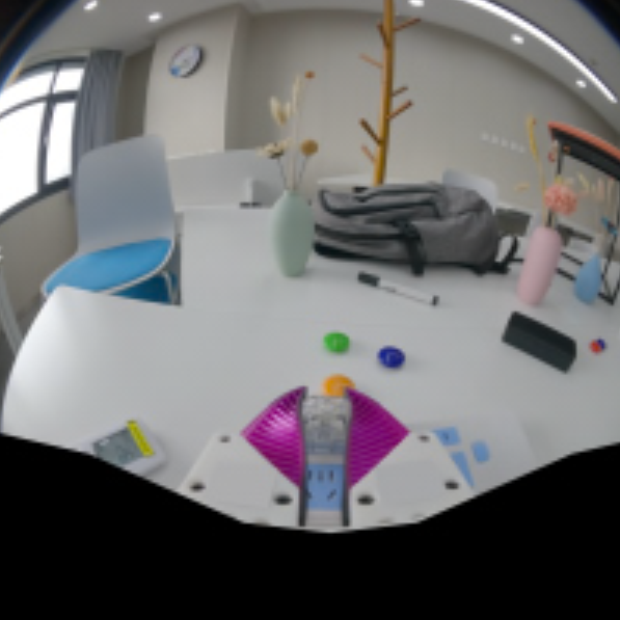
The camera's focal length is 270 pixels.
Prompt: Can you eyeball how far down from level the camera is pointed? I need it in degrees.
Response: around 33 deg

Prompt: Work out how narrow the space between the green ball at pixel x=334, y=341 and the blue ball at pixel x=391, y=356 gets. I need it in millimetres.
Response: around 34 millimetres

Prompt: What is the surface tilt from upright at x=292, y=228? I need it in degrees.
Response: around 5 deg

